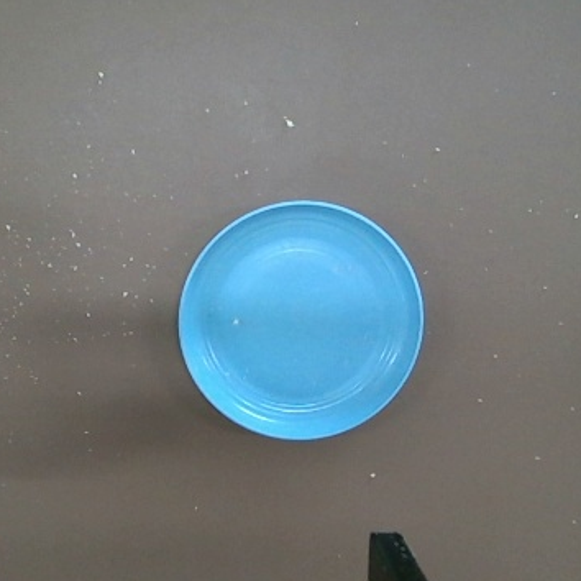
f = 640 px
Input: Can the hand, opened 30 centimeters, get around the blue plate? (yes/no)
Output: yes
